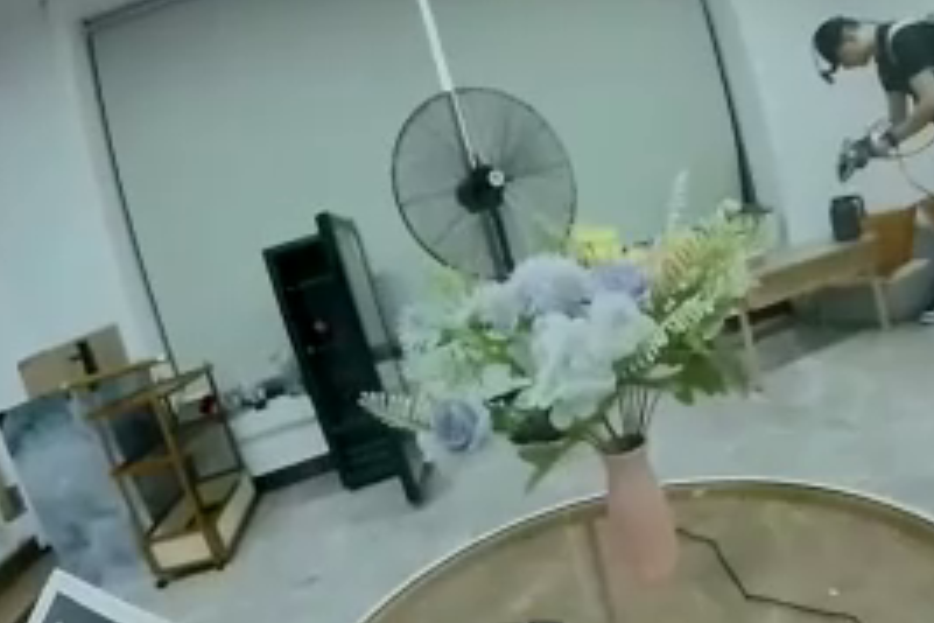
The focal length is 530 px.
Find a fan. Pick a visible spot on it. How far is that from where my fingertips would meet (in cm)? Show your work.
Where the fingertips would meet: pixel (493, 617), depth ≈ 10.7 cm
Fan: pixel (477, 169), depth ≈ 193.9 cm
Forward = object depth - fingertip depth = 193.9 - 10.7 = 183.2 cm
Right of the fingertips ≈ -17.7 cm
Down from the fingertips ≈ -81.0 cm
Total distance = √(forward² + right² + down²) = √(183.2² + (-17.7)² + (-81.0)²) = 201.1 cm
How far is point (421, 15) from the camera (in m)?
2.373
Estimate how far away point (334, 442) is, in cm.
204.5
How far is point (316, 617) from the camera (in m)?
1.252
